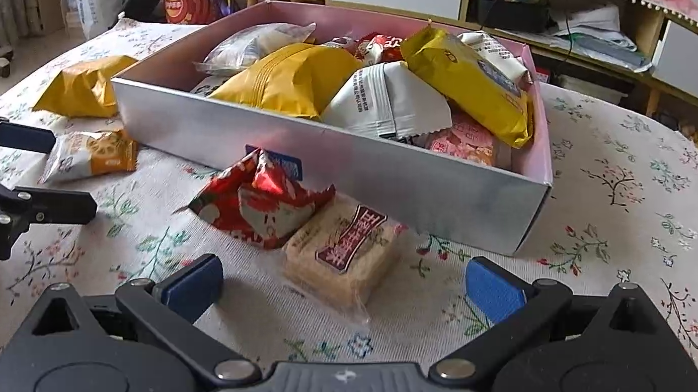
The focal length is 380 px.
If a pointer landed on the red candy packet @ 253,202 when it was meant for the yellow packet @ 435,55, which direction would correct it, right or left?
right
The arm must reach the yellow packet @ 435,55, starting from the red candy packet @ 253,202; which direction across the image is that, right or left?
right
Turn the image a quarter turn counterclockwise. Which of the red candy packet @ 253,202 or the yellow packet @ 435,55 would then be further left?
the yellow packet
